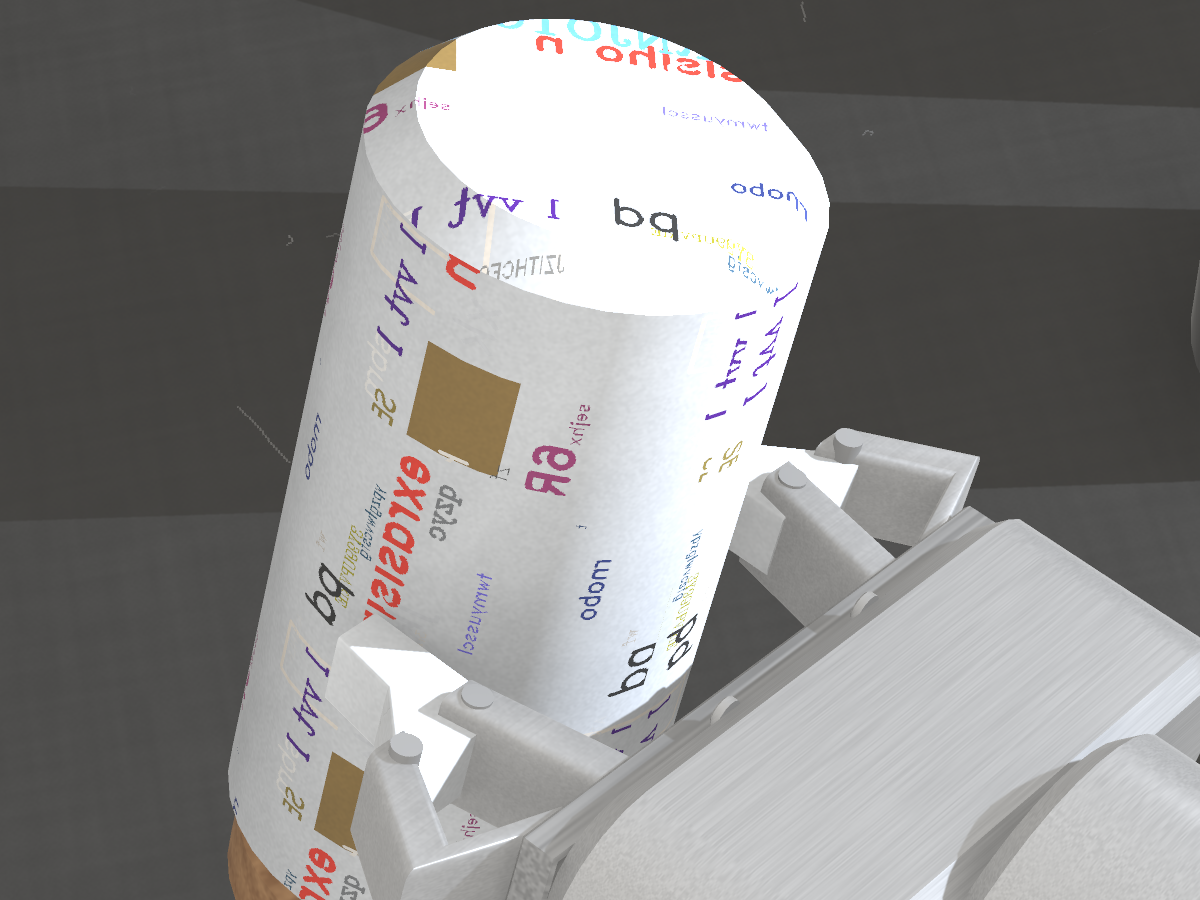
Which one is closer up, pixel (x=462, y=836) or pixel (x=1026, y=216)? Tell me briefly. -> Going with pixel (x=462, y=836).
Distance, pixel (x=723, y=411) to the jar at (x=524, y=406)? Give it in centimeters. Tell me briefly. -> Just about 2.8 centimetres.
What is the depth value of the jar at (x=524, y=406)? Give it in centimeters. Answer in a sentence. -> The depth is 49.5 centimetres.
